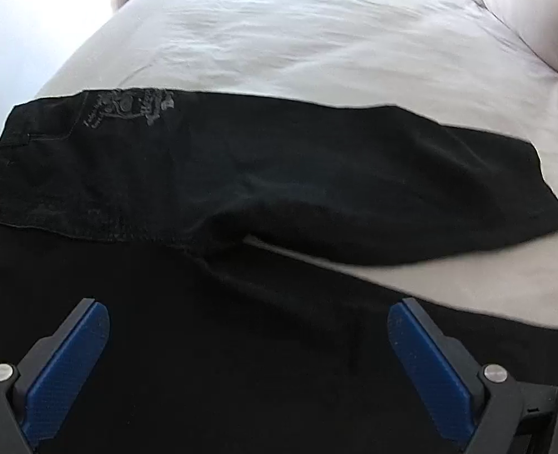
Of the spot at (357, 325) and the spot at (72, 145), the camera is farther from the spot at (72, 145).
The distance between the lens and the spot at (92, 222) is 10.9 inches.
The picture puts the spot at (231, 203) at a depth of 11.1 inches.
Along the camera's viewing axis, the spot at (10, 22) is 35.0 inches out.
